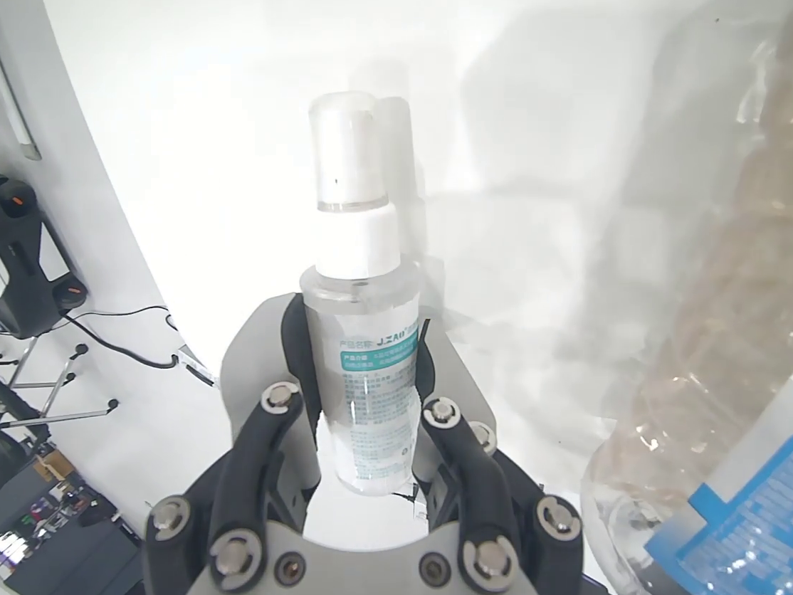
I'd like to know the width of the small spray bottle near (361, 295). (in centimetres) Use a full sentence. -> The breadth of the small spray bottle near (361, 295) is about 3.6 cm.
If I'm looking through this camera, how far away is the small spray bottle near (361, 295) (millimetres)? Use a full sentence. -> The camera sees the small spray bottle near (361, 295) at a depth of 101 mm.
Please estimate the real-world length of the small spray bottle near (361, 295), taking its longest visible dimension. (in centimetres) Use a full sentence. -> The length of the small spray bottle near (361, 295) is about 13.4 cm.
